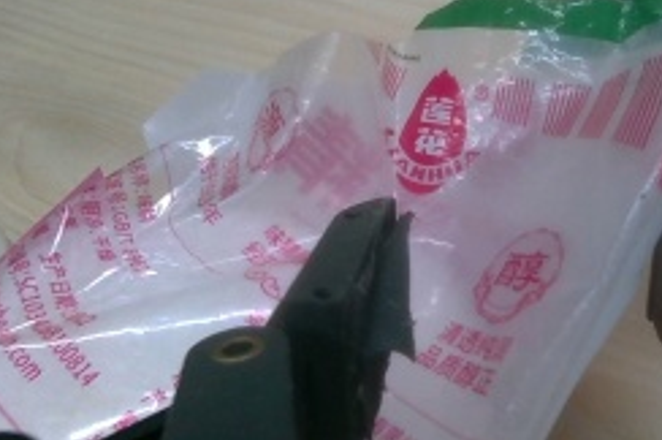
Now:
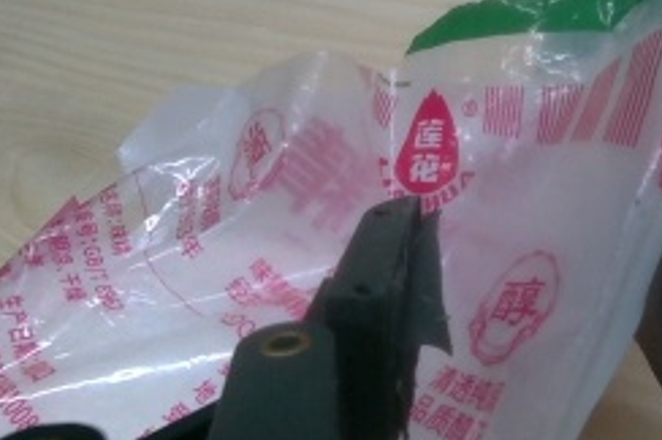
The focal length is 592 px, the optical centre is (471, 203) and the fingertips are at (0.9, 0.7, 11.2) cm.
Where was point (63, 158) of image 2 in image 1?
[67, 133]
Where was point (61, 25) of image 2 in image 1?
[62, 4]
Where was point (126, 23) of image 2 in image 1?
[128, 5]
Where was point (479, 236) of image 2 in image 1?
[484, 210]
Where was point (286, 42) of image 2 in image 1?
[289, 31]
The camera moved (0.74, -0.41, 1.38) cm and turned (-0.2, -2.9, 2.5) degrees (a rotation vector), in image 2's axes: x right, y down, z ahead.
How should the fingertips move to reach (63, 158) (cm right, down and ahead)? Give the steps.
In image 1: (67, 133)
Lens distortion: small
Without the rotation = (67, 133) rotated by (0.2, 2.9, -2.5) degrees = (107, 150)
Disparity in x = 107 - 63 = 44 px
Pixels from centre = 107 - 471 = -364 px
Depth = (focal length × move right - pixels from centre × move ahead) / disparity = (592 × 0.74 - (-364) × 1.38) / 44 = (438.08 - (-502.32)) / 44 = 940.4 / 44 = 21.4 cm
Right of the camera ≈ -14.9 cm
Down from the camera ≈ -1.6 cm
From the fingertips = (right, down, depth) - fingertips = (-14.9, -1.6, 21.4) - (0.9, 0.7, 11.2) = (-15.8, -2.3, 10.2) cm
Between the fingers? no
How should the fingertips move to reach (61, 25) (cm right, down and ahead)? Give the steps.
In image 1: (62, 4)
Lens distortion: small
Without the rotation = (62, 4) rotated by (0.2, 2.9, -2.5) degrees = (96, 25)
Disparity in x = 96 - 61 = 35 px
Pixels from centre = 96 - 471 = -375 px
Depth = (focal length × move right - pixels from centre × move ahead) / disparity = (592 × 0.74 - (-375) × 1.38) / 35 = (438.08 - (-517.5)) / 35 = 955.58 / 35 = 27.3 cm
Right of the camera ≈ -19.1 cm
Down from the camera ≈ -8.3 cm
From the fingertips = (right, down, depth) - fingertips = (-19.1, -8.3, 27.3) - (0.9, 0.7, 11.2) = (-20.0, -9.0, 16.1) cm
Between the fingers? no
